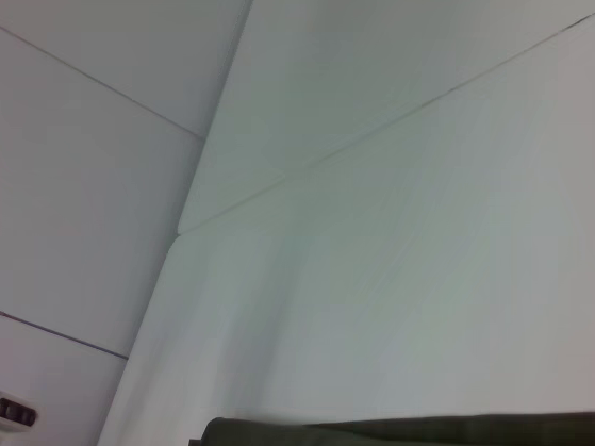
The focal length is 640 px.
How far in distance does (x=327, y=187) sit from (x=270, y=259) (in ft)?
0.338

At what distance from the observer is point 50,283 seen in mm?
961

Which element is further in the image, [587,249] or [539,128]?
[539,128]

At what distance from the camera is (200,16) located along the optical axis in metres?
1.191

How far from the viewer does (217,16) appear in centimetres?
121.0

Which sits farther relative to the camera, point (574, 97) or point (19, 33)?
point (19, 33)

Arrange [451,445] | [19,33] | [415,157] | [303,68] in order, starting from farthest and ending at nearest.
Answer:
[19,33]
[303,68]
[415,157]
[451,445]

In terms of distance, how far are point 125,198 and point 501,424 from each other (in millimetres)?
811

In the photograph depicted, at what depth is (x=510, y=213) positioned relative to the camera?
0.422m

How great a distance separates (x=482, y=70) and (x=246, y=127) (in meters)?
0.504

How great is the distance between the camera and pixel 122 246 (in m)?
1.029

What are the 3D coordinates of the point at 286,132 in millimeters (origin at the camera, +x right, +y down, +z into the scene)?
(-14, -115, 819)

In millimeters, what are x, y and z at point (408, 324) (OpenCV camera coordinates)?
(78, 72, 457)

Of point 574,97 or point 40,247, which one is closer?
point 574,97

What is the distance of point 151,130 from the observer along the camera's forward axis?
109.5cm

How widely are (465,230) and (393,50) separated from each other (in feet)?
0.925

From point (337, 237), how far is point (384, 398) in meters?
0.185

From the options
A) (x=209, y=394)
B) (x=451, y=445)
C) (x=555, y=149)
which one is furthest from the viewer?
(x=209, y=394)

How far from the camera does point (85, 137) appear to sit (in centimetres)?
103.2

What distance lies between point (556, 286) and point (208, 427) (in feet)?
1.181

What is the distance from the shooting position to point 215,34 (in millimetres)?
1200

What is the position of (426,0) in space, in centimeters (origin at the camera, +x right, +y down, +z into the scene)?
(12.9, -22.4, 65.4)

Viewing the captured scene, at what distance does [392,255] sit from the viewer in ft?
1.672
